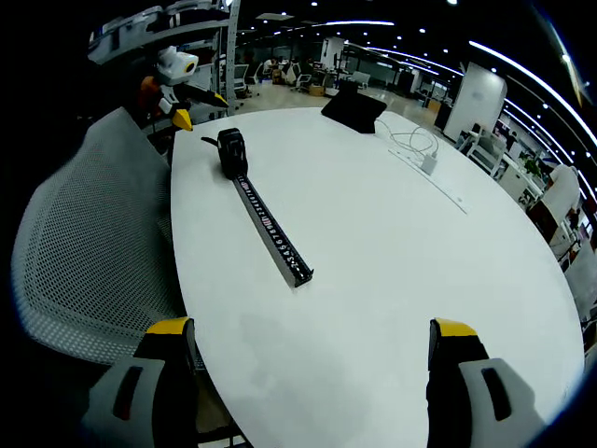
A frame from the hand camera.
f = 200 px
Tell me: the blade at (270, 231) or the spot at (254, 308), which is nearer the camera?
Answer: The spot at (254, 308) sits closer.
please estimate depth for the spot at (291, 281)
Roughly is fine.
Answer: 229 millimeters from the camera.
What's the 3D distance the spot at (408, 92) to the blade at (270, 231)? Roughly is fine.
Answer: About 6856 millimeters apart.
Camera-to-spot at (317, 330) range? Roughly is fine.
Answer: Approximately 196 millimeters.
The spot at (408, 92) or the spot at (268, 119), farther from camera?
Answer: The spot at (408, 92), by depth.
Guess how far the spot at (269, 133) is from the lens. Roughly is fine.
Answer: About 515 millimeters from the camera.
